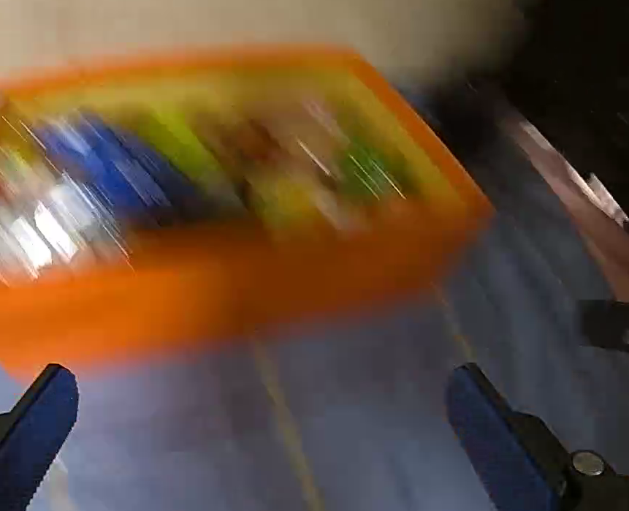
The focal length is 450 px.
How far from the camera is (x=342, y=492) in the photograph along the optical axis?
301 mm

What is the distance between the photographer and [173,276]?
265mm

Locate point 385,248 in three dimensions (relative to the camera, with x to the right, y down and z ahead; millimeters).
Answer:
(52, -5, 326)

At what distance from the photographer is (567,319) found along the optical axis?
1.448 feet

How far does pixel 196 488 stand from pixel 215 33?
1.391 feet

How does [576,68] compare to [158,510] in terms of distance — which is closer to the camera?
[158,510]

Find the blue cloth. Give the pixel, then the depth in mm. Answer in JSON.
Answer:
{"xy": [209, 493], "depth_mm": 282}

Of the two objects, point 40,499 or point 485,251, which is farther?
point 485,251

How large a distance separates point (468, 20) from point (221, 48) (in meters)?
0.334

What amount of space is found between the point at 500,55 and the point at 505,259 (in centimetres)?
30.0

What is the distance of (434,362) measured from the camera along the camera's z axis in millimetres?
383

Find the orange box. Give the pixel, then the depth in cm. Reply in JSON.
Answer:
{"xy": [193, 303], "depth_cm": 29.7}

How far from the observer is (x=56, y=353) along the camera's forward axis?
0.288 m

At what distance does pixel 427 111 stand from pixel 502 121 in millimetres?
122

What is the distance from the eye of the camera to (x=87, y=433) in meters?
0.287

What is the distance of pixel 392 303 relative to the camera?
414mm

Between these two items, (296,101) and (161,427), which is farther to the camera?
(296,101)

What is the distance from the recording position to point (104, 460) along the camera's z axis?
0.279 m

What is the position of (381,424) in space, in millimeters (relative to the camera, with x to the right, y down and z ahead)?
(56, 134, 340)
